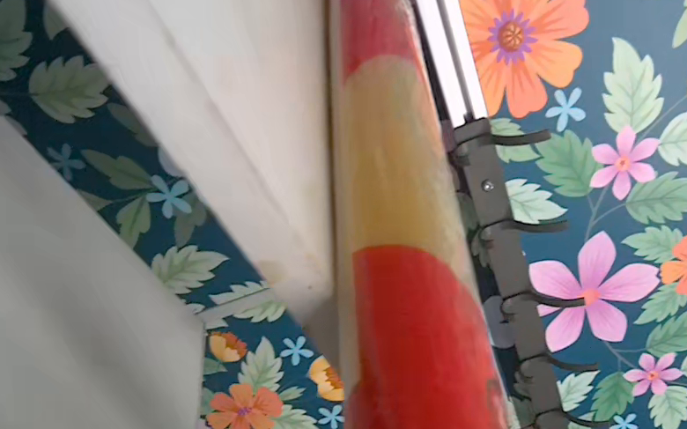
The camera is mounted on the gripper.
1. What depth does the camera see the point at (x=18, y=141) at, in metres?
Its depth is about 0.334 metres.
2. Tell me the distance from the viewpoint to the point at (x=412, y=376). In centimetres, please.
About 9.9 centimetres.
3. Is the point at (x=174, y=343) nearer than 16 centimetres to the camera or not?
No
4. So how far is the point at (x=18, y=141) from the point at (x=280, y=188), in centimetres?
Just about 26.6 centimetres.
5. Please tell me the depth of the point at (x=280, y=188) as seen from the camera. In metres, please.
About 0.115 metres.
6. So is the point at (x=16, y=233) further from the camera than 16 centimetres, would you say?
Yes
